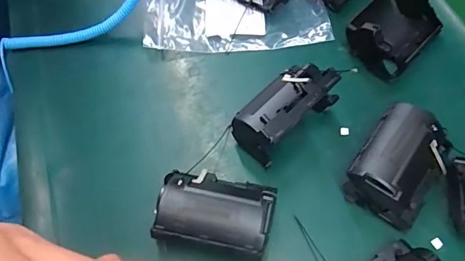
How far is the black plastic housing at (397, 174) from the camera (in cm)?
26.2
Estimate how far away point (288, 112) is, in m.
0.260
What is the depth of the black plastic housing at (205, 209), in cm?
24.5
